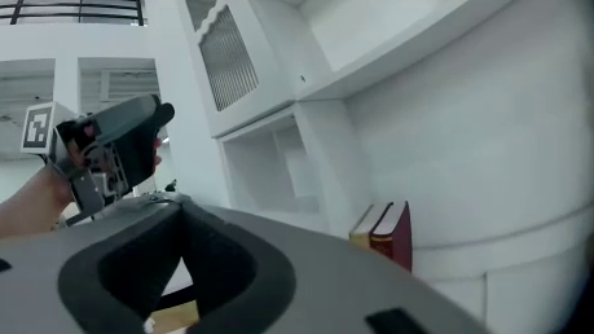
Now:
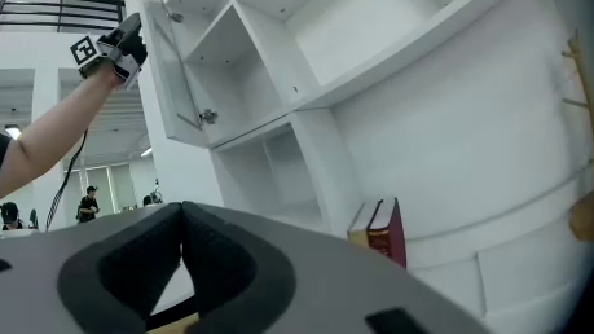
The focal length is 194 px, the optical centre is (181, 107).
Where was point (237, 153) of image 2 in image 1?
[243, 144]
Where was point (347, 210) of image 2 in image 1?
[352, 211]
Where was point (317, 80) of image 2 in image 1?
[331, 69]
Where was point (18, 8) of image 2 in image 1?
[39, 0]
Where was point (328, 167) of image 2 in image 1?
[333, 163]
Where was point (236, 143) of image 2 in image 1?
[239, 133]
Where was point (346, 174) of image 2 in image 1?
[355, 171]
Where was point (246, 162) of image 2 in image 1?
[254, 153]
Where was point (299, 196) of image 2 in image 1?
[308, 190]
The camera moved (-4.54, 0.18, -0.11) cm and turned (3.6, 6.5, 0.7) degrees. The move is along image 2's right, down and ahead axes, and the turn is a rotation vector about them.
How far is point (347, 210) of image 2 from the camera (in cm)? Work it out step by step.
In image 1: (352, 211)
Lens distortion: too large to triangulate
Depth by eye ≈ 32.5 cm
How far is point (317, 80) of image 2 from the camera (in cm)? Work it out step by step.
In image 1: (331, 69)
Lens distortion: too large to triangulate
Depth by eye ≈ 49.7 cm
